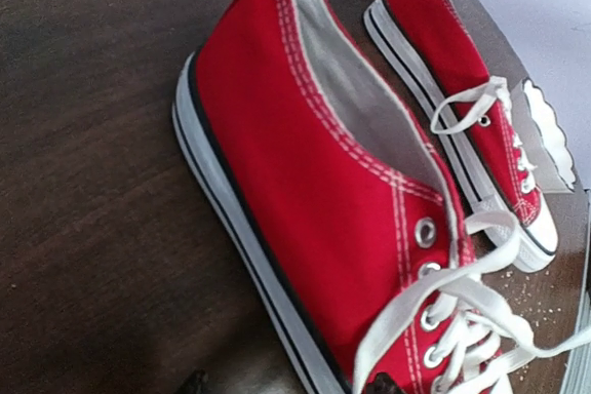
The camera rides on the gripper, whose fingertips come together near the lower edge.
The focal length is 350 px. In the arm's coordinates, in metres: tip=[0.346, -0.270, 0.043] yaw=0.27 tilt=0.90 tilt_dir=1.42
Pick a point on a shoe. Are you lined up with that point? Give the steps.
Shoe: pixel (416, 26)
Where the gripper would land if lowered straight down: (246, 376)
Error right in the image ≈ 0.096 m
Error up in the image ≈ 0.211 m
Image right, in the arm's axes = (cos(yaw), sin(yaw)) = (cos(0.27), sin(0.27)) = (0.964, 0.267)
Image up, in the arm's axes = (-sin(yaw), cos(yaw)) = (-0.267, 0.964)
Move = error right × image right + error up × image up = 0.096 × (0.964, 0.267) + 0.211 × (-0.267, 0.964) = (0.036, 0.229) m
Target = tip + move = (0.346, -0.270) + (0.036, 0.229) = (0.382, -0.041) m
Distance to move = √(0.036² + 0.229²) = 0.232 m
Lined up (within 0.02 m)? 0.232 ≥ 0.02, so no
